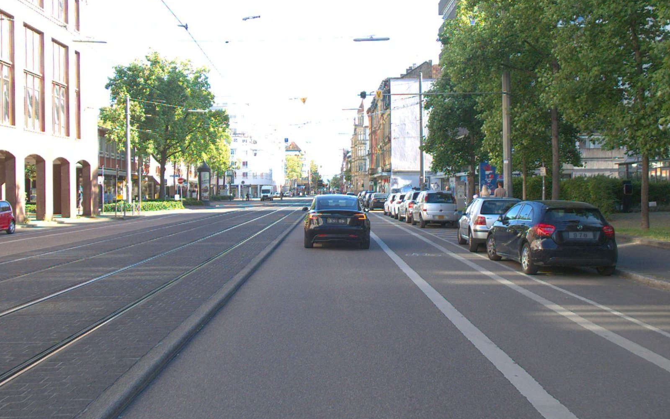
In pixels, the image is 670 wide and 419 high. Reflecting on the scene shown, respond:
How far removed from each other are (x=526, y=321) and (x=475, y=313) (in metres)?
0.75

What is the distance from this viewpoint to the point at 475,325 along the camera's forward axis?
27.2 feet

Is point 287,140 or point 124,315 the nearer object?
point 124,315

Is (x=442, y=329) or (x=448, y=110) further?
(x=448, y=110)

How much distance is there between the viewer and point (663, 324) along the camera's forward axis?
334 inches

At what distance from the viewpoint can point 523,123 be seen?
30.5 meters

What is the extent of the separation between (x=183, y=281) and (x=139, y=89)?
6218 cm

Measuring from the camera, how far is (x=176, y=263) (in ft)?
49.1

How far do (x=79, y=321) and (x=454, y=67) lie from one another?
81.8 ft

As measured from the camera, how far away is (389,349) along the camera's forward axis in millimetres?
6983

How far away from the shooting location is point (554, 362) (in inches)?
255

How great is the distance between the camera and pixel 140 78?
67925mm

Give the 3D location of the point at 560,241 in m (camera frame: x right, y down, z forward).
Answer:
(4.37, 0.59, 13.05)

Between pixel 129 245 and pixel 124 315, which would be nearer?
pixel 124 315

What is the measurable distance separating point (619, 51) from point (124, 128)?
5560 cm

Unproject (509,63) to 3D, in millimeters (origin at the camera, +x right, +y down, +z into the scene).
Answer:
(7890, -6290, 30353)

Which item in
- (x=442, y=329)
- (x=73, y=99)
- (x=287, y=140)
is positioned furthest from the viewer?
(x=287, y=140)

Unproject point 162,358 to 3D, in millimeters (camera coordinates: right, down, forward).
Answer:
(-1564, 1285, 6199)

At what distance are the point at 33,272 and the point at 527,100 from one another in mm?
24320

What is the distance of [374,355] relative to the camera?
6590 mm

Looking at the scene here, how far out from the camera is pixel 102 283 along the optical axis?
1189 cm

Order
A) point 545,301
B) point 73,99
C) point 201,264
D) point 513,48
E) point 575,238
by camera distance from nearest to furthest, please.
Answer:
point 545,301 < point 575,238 < point 201,264 < point 513,48 < point 73,99

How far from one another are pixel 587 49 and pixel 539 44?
11.1 metres
